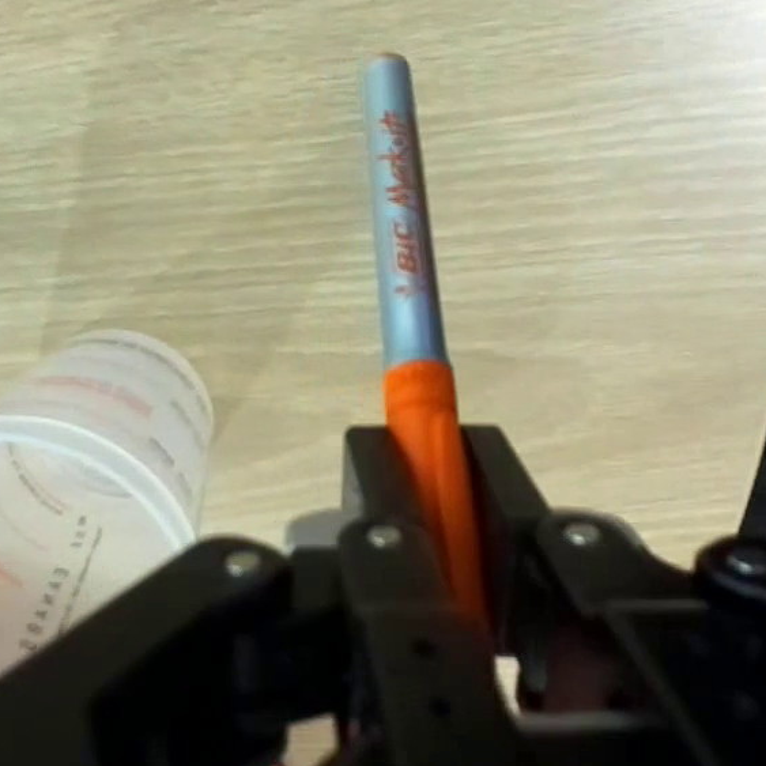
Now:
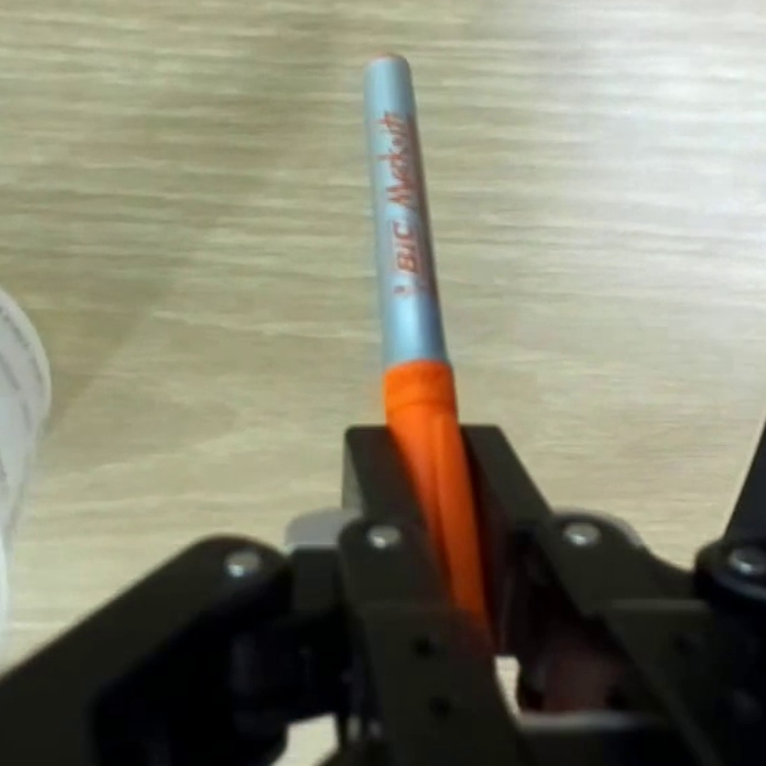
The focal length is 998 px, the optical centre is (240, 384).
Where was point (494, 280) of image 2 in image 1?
[538, 292]
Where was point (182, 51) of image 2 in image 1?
[276, 160]
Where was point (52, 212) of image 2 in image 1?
[197, 287]
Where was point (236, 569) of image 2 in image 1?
on the gripper
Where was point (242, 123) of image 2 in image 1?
[327, 204]
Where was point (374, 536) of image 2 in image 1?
on the gripper
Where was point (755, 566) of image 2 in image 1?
on the gripper
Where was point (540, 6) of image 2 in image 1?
[542, 86]
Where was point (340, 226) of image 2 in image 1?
hidden
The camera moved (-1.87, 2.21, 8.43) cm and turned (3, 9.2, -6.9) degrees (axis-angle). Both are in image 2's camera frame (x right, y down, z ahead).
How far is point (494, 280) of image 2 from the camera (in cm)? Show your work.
In image 1: (538, 292)
Lens distortion: small
Corrected for the turn = (538, 292) rotated by (-3, -9.2, 6.9) degrees = (375, 372)
Disparity in x = 375 - 494 = -119 px
Pixels from centre = 375 - 240 = 135 px
Depth = (focal length * move right - pixels from centre * move ahead) / disparity = (998 * (-1.87) - 135 * 8.43) / (-119) = (-1866.26 - 1138.05) / (-119) = -3004.31 / (-119) = 25.2 cm
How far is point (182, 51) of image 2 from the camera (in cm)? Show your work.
In image 1: (276, 160)
Lens distortion: small
Corrected for the turn = (276, 160) rotated by (-3, -9.2, 6.9) degrees = (139, 210)
Disparity in y = 210 - 51 = 159 px
Pixels from centre = 210 - 384 = -174 px
Depth = (focal length * move down - pixels from centre * move ahead) / disparity = (998 * 2.21 - (-174) * 8.43) / 159 = (2205.58 - (-1466.82)) / 159 = 3672.4 / 159 = 23.1 cm
